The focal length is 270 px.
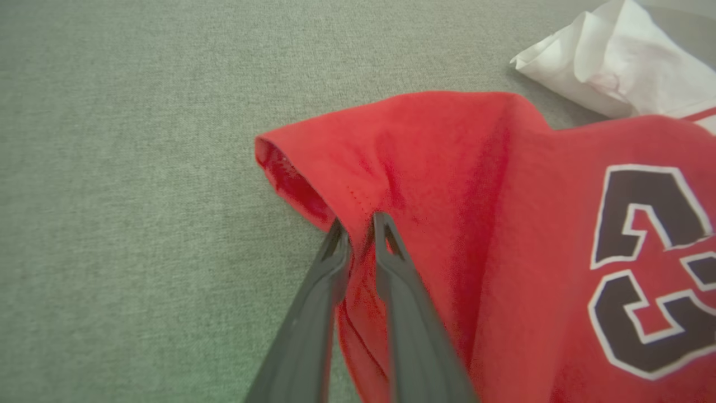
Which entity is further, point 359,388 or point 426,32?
point 426,32

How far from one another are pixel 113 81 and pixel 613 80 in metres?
0.257

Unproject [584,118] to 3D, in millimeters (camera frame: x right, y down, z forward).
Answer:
(152, -64, 176)

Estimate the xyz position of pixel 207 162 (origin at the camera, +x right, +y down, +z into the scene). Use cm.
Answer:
(-7.0, -2.4, 12.4)

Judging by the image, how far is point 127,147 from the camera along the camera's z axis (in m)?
0.121

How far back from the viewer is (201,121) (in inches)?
5.13

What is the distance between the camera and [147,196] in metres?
0.114

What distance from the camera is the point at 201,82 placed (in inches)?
5.46

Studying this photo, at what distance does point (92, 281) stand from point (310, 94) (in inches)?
5.06

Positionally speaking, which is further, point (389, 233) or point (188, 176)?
point (188, 176)

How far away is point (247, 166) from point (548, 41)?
0.606 ft

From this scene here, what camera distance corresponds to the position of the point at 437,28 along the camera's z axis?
191mm

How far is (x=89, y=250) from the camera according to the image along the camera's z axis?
104 millimetres

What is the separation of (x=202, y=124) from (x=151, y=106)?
28mm

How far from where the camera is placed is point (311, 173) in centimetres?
10.2

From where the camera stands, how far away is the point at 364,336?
108 millimetres

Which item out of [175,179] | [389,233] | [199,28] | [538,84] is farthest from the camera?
[538,84]

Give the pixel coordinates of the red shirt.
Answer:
(503, 252)
